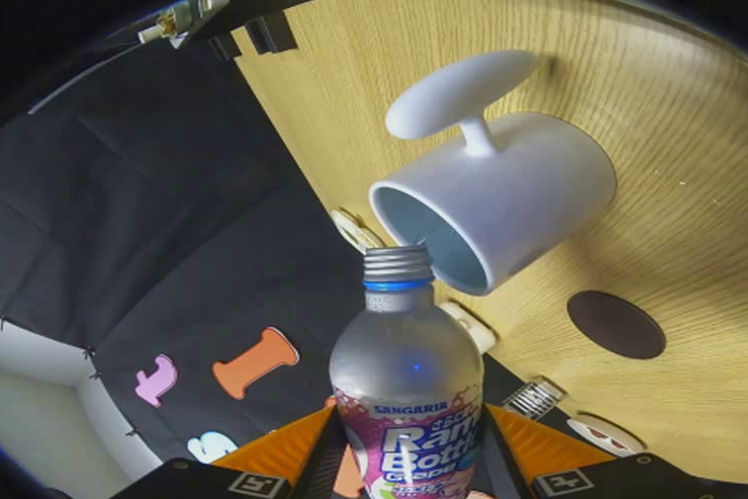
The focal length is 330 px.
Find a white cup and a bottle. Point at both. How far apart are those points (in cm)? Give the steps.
White cup: pixel (502, 190), depth ≈ 9.9 cm
Bottle: pixel (404, 355), depth ≈ 10.7 cm
Difference in the image plane ≈ 6.9 cm
Depth difference = 10.7 − 9.9 = 0.8 cm
Straight-line distance = √(difference in the image plane² + depth difference²) = √(6.9² + 0.8²) = 6.9 cm
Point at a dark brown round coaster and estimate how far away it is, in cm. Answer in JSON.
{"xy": [611, 320], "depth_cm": 19.7}
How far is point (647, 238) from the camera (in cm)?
12.1
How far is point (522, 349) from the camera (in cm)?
41.3
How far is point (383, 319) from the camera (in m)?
0.114
